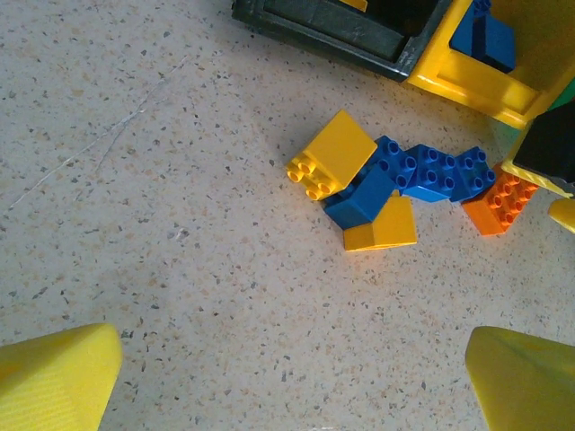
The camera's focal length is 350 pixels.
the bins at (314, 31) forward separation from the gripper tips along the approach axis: 6.5 inches
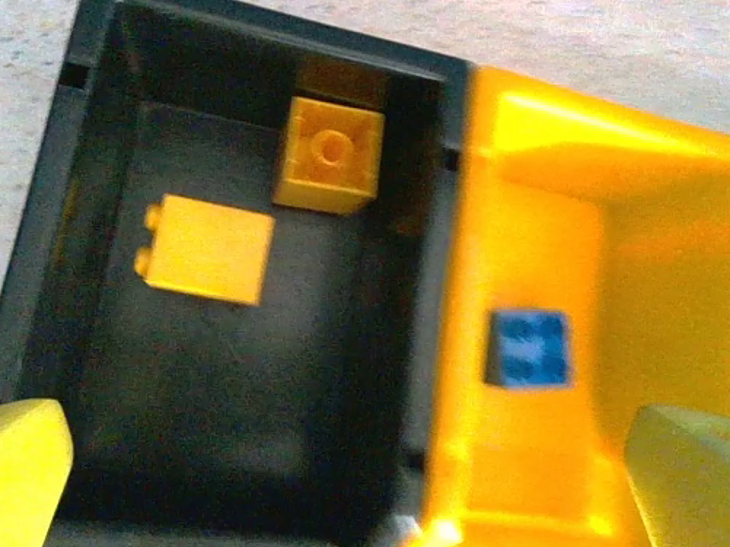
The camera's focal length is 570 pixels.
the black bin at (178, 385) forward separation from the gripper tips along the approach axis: 3.8 inches
